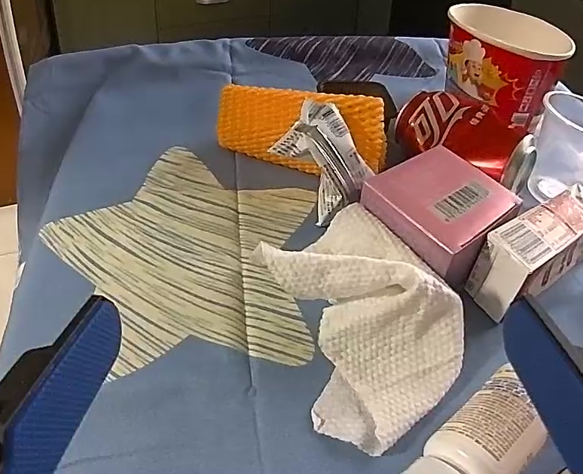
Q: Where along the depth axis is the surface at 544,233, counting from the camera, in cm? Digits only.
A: 25.6
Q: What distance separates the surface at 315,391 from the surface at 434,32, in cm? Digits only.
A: 144.5
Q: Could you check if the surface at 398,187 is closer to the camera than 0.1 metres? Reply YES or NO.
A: NO
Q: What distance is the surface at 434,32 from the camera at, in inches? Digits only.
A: 54.5
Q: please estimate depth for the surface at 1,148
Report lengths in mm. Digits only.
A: 1188
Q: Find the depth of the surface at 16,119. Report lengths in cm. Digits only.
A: 113.2
